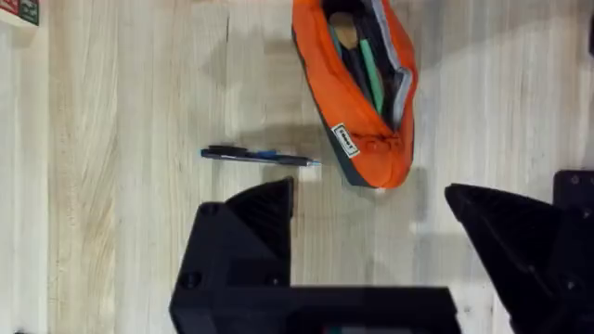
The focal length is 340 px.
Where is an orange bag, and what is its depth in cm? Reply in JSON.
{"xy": [372, 137], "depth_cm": 32.1}
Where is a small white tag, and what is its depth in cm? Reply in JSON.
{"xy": [339, 130], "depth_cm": 35.5}
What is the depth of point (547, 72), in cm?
37.8
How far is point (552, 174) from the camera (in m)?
0.380
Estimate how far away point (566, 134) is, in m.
0.378
